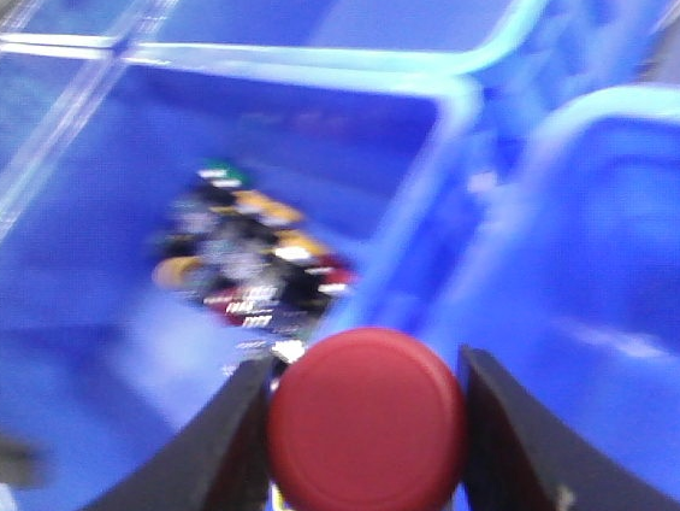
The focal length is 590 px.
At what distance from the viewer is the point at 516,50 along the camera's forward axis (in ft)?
0.910

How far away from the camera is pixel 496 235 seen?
225mm

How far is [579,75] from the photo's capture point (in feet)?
1.129

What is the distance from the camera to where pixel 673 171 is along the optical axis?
24.1cm

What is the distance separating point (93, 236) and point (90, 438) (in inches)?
7.65

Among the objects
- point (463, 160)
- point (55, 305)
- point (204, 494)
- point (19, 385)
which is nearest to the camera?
point (204, 494)

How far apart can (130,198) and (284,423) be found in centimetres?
53.5

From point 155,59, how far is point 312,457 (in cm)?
45.1

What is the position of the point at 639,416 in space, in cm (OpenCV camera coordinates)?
(15.8, 8.4, 31.0)

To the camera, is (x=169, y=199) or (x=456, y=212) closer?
(x=456, y=212)

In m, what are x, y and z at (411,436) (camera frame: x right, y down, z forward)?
(0.011, 0.029, 0.095)

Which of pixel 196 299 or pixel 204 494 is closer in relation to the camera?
pixel 204 494

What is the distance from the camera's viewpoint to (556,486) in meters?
0.070

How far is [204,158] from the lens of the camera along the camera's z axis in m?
0.613

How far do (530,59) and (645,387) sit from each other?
184mm

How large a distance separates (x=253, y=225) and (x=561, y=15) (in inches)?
11.89

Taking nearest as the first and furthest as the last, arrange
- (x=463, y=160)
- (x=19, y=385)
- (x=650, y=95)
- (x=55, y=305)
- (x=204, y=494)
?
(x=204, y=494), (x=650, y=95), (x=463, y=160), (x=19, y=385), (x=55, y=305)

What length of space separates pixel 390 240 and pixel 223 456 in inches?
7.00

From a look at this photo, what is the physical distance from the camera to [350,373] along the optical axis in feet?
0.331

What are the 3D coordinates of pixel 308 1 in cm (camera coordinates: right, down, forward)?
(-3.3, -26.6, 61.7)

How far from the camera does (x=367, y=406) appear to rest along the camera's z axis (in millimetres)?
98

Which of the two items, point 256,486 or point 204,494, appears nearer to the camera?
point 204,494

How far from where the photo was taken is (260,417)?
101 mm
